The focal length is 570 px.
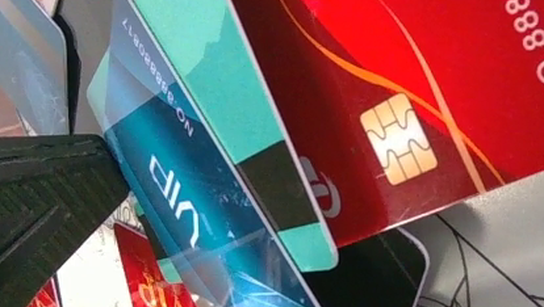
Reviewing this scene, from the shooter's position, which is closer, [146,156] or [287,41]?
[287,41]

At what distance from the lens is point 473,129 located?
6.6 centimetres

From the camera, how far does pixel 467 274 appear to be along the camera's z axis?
8.1cm

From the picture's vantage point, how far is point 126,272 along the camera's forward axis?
0.567 feet

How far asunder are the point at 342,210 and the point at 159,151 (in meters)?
0.047

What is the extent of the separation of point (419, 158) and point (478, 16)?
0.062ft

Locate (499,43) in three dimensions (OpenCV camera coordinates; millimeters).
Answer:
(26, -13, 63)

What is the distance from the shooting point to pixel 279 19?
0.264 feet

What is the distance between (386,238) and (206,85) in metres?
0.037

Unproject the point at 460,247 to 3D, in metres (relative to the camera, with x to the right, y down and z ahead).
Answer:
(0.028, 0.014, 0.081)

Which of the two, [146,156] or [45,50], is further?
[45,50]

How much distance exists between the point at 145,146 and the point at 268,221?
41 millimetres

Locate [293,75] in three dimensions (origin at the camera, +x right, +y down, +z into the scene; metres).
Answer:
(0.003, -0.011, 0.081)

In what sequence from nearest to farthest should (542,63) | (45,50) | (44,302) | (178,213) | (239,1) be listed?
(542,63), (239,1), (178,213), (45,50), (44,302)

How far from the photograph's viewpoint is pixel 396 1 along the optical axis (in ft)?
0.225

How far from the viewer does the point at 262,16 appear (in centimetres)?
8.2

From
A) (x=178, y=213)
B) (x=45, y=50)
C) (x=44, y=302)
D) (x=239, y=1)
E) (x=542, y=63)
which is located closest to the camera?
(x=542, y=63)

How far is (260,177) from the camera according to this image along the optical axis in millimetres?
88

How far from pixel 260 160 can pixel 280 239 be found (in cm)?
1.3

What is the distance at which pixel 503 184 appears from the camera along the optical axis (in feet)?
0.217

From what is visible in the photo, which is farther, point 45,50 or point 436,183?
point 45,50

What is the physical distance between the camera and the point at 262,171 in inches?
3.45
